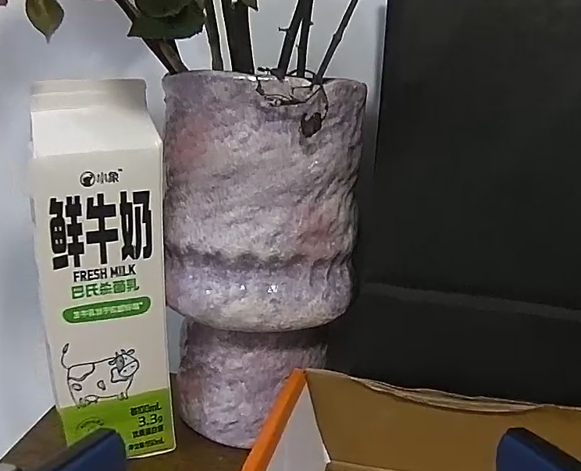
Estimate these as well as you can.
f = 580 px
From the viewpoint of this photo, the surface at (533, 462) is 11.1 cm away.
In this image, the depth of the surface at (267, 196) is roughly 31.9 cm.
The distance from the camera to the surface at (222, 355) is 36.4 cm.
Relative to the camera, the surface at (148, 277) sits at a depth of 33.0 cm.
